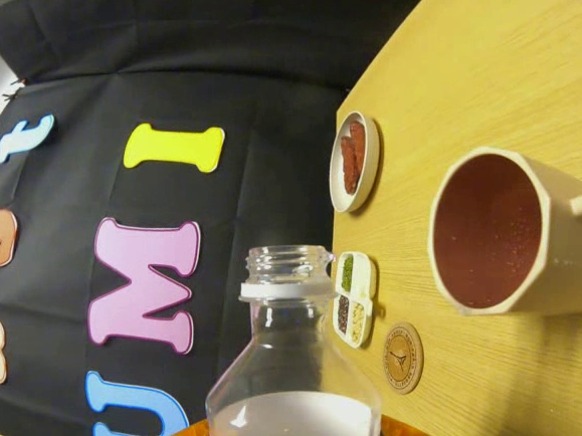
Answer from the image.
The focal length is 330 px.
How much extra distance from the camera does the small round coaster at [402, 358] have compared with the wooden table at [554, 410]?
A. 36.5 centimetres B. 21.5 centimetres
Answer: B. 21.5 centimetres
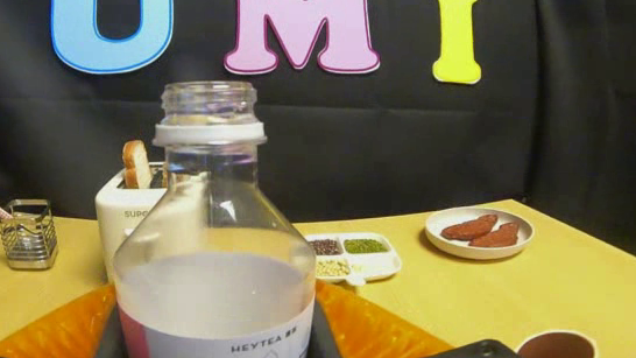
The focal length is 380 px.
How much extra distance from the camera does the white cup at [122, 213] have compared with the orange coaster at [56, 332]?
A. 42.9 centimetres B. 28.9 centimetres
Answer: B. 28.9 centimetres
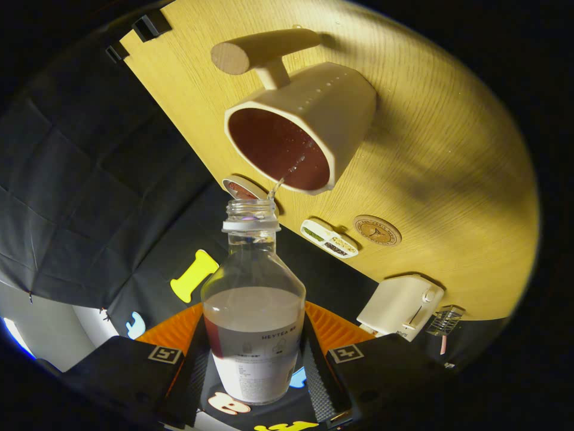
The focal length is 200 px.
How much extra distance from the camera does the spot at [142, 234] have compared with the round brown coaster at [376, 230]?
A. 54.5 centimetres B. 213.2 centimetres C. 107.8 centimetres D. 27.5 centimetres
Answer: A. 54.5 centimetres
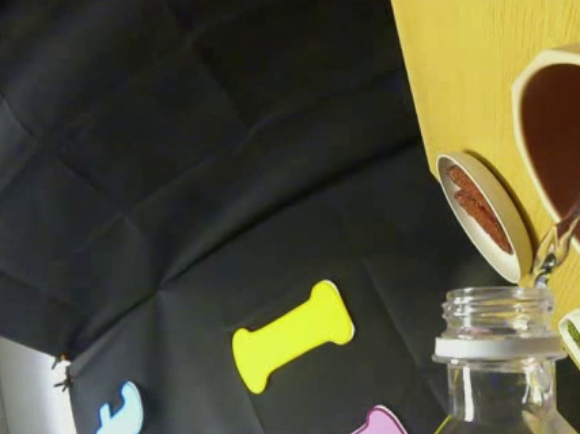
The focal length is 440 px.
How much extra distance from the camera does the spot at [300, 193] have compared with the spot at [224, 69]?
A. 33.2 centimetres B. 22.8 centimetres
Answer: B. 22.8 centimetres
